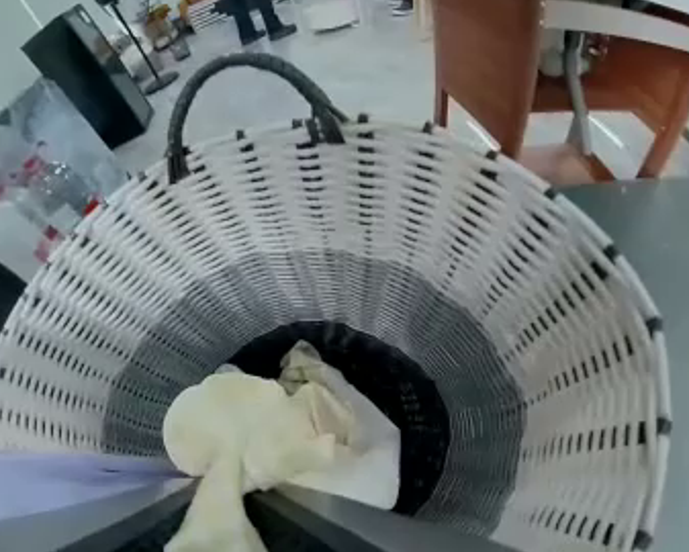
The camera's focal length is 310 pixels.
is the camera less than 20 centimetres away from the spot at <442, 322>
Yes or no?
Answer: no
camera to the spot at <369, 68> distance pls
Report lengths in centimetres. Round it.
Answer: 184
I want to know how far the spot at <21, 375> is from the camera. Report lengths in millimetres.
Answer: 164
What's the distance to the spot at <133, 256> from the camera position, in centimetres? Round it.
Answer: 24
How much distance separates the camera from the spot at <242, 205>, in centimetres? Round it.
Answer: 26
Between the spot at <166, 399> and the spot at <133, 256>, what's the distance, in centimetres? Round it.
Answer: 20
